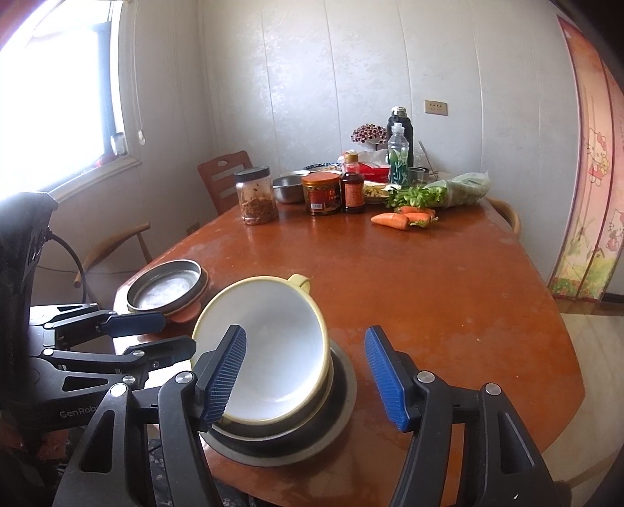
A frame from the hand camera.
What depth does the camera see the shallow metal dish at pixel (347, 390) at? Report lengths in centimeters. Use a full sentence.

The shallow metal dish at pixel (347, 390) has a depth from the camera of 17.0 cm.

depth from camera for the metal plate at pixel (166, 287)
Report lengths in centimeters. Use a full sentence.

Seen from the camera, the metal plate at pixel (166, 287) lies at a depth of 35.2 cm.

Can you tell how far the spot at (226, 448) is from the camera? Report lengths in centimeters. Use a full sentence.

The picture puts the spot at (226, 448) at a depth of 13.2 cm.

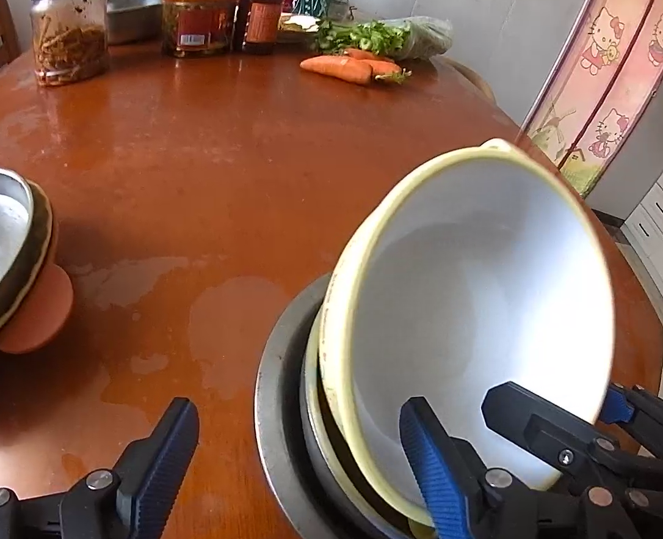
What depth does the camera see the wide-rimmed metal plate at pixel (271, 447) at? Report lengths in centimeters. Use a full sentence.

The wide-rimmed metal plate at pixel (271, 447) has a depth from the camera of 10.2 cm.

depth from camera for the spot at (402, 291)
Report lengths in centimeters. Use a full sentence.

Seen from the camera, the spot at (402, 291) lies at a depth of 12.2 cm.

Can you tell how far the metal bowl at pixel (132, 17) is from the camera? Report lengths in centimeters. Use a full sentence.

The picture puts the metal bowl at pixel (132, 17) at a depth of 39.0 cm.

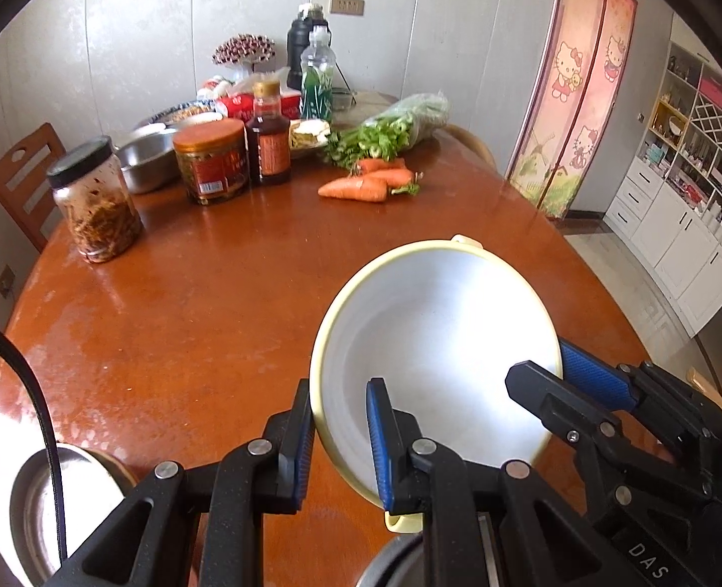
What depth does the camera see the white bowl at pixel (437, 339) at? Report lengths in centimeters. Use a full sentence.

The white bowl at pixel (437, 339) has a depth from the camera of 15.0 cm.

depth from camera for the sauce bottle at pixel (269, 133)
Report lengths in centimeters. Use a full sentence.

Seen from the camera, the sauce bottle at pixel (269, 133) lies at a depth of 35.2 cm.

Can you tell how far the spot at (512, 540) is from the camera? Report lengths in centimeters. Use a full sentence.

The picture puts the spot at (512, 540) at a depth of 4.6 cm.

